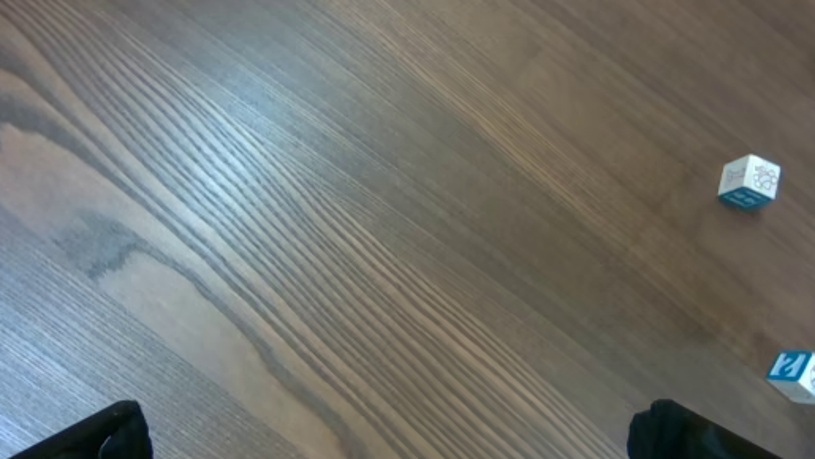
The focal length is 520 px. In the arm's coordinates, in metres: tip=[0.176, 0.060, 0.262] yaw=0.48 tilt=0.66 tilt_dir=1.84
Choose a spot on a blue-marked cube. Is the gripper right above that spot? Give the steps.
Blue-marked cube: at (799, 377)
Going straight down, the gripper lands at: (336, 364)
Error right in the image: about 0.352 m
Error up in the image: about -0.010 m
Image right, in the arm's axes = (cos(yaw), sin(yaw)) = (cos(0.48), sin(0.48)) = (0.887, 0.462)
Image up, in the arm's axes = (-sin(yaw), cos(yaw)) = (-0.462, 0.887)
Move = error right * image right + error up * image up = 0.352 * (0.887, 0.462) + (-0.010) * (-0.462, 0.887) = (0.317, 0.154) m
Goal = tip + move = (0.176, 0.060) + (0.317, 0.154) = (0.493, 0.214) m
Distance to move = sqrt(0.317^2 + 0.154^2) = 0.352 m
Lined up (within 0.02 m)? 0.352 >= 0.02, so no
